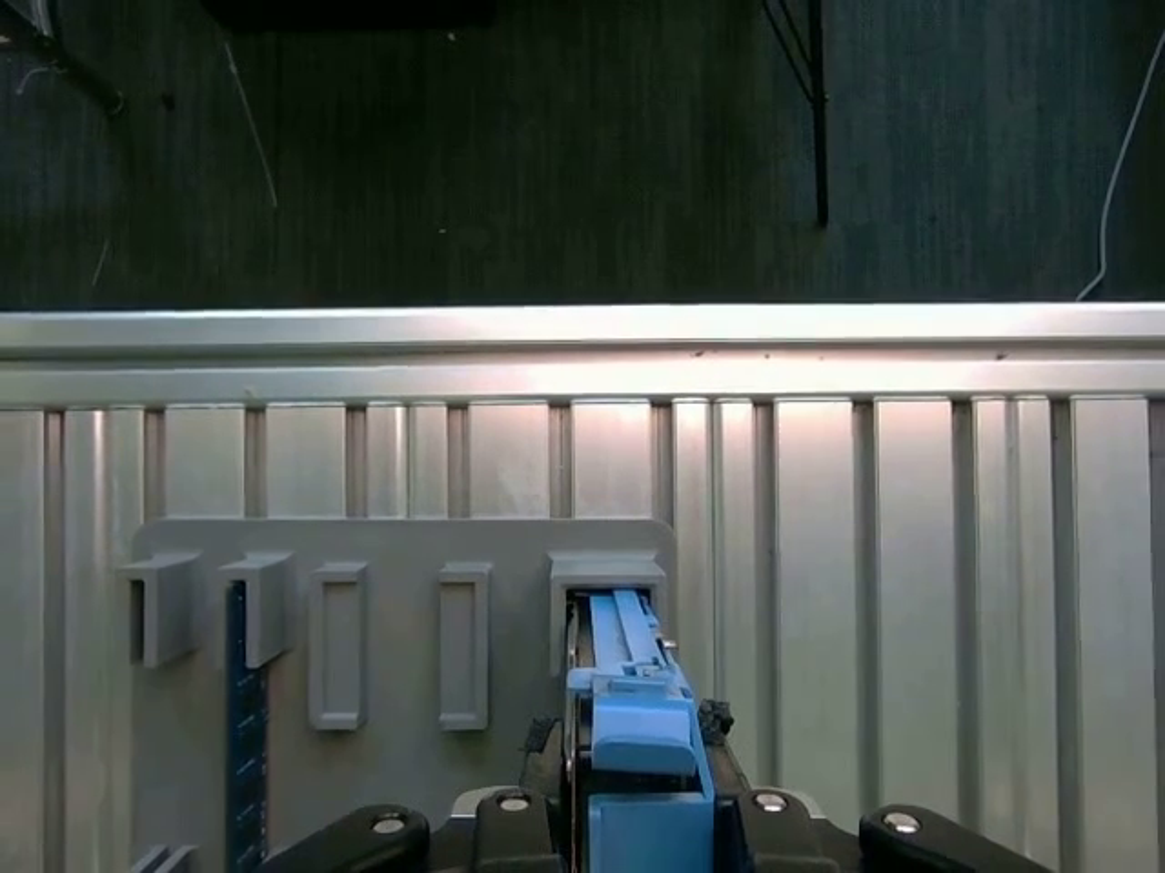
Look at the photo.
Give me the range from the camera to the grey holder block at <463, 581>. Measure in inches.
Roughly 10.3in.
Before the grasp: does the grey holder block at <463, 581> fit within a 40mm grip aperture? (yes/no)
Yes.
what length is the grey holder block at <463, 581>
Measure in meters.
Around 0.060m, longest side.
